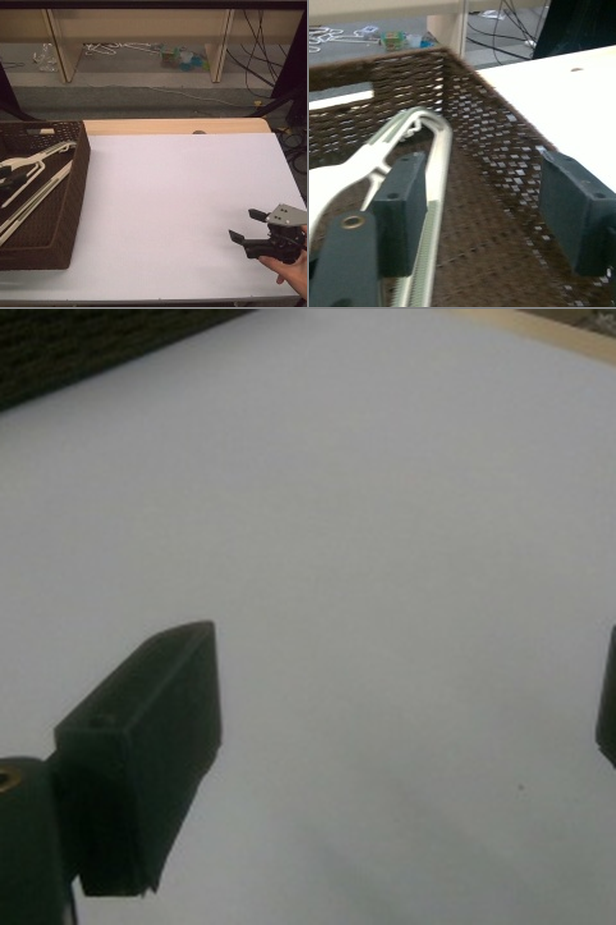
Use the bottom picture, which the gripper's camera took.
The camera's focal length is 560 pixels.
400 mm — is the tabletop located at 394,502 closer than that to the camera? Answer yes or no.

yes

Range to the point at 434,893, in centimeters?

I'd estimate 17 cm.

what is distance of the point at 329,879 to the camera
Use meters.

Around 0.17 m.

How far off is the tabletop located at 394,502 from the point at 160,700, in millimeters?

239 mm

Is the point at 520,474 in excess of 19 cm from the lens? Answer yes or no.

yes

